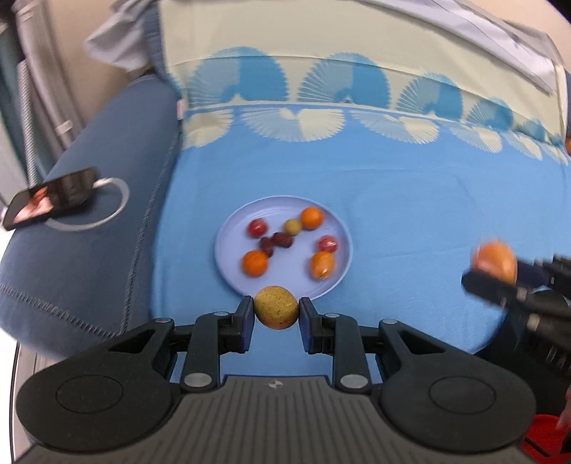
With x set to the small orange fruit near [254, 261]'s center column, would img[:, x:] contain the phone's center?
Answer: no
If the image were rotated 180 degrees, which side of the yellow-green fruit near [276, 309] would the phone be on, left or right?
Answer: right
If you read the photo like a line of English text, does the dark blue cushion near [72, 290] come before or after the middle?
Answer: before
If the picture were flipped upside down, would the phone be above the yellow-green fruit near [276, 309]?
Answer: no
A graduated filter darkens the photo progressively toward its top edge. Which of the phone or the yellow-green fruit near [276, 309] gets darkened more?
Answer: the phone
